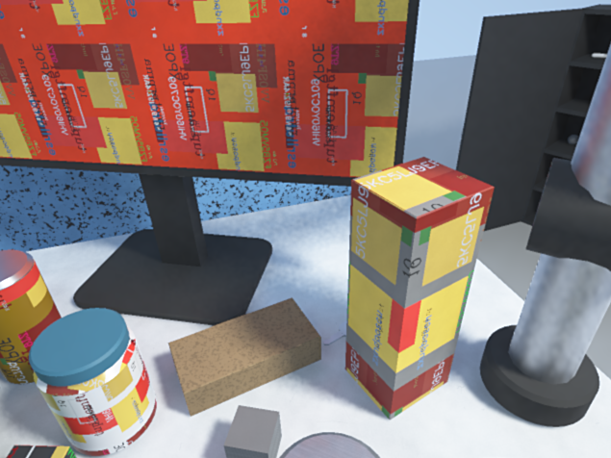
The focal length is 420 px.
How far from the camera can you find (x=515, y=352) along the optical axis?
37.1 centimetres

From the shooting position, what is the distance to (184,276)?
0.53 meters

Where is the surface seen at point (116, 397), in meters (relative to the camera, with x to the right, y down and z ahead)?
(-0.146, 0.131, 0.323)

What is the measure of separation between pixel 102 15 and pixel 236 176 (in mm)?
193

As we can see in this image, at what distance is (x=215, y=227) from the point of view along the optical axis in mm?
650

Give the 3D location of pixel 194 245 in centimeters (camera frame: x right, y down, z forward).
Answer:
(-14.1, 2.1, 53.2)

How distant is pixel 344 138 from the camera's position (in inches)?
16.04

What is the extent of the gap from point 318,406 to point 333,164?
0.23 meters

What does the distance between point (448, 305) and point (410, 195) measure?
0.11 m

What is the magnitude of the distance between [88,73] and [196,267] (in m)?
0.26

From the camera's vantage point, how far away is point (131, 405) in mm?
339

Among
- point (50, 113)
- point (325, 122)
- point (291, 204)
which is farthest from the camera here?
point (291, 204)

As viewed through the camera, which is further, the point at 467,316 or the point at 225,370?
the point at 467,316

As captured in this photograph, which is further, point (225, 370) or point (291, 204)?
point (291, 204)

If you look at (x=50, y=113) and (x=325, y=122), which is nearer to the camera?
(x=325, y=122)

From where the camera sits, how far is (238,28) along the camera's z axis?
1.220 feet

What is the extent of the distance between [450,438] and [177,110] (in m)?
0.40

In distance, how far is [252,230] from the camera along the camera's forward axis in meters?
0.64

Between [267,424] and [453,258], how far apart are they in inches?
7.65

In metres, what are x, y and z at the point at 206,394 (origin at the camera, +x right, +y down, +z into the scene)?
(-0.089, 0.148, 0.374)

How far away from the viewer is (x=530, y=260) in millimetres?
1673

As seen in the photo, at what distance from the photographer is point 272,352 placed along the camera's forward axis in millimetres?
394

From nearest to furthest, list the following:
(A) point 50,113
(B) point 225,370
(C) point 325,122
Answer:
(B) point 225,370 → (C) point 325,122 → (A) point 50,113
